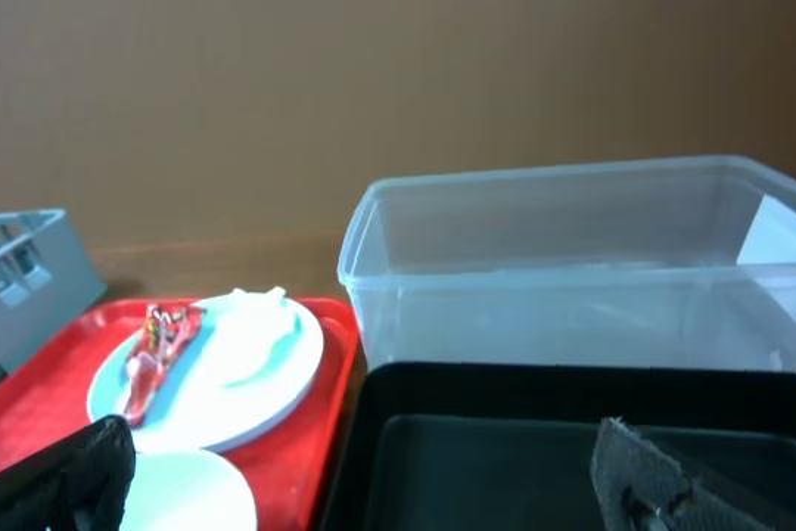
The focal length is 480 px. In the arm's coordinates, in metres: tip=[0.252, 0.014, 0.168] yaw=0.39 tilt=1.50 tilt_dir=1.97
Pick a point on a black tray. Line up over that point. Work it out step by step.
Black tray: at (544, 444)
Spot straight below the gripper: below the image
Offset right in the image ≈ 0.090 m
Offset up in the image ≈ 0.137 m
Image right, in the arm's axes = (cos(yaw), sin(yaw)) = (cos(0.39), sin(0.39)) = (0.925, 0.380)
Image up, in the arm's axes = (-sin(yaw), cos(yaw)) = (-0.380, 0.925)
Move = offset right × image right + offset up × image up = 0.090 × (0.925, 0.380) + 0.137 × (-0.380, 0.925) = (0.031, 0.161) m
Goal = tip + move = (0.252, 0.014) + (0.031, 0.161) = (0.283, 0.175) m
Distance to move = √(0.031² + 0.161²) = 0.164 m
Already lined up (within 0.02 m)? 0.164 ≥ 0.02, so no
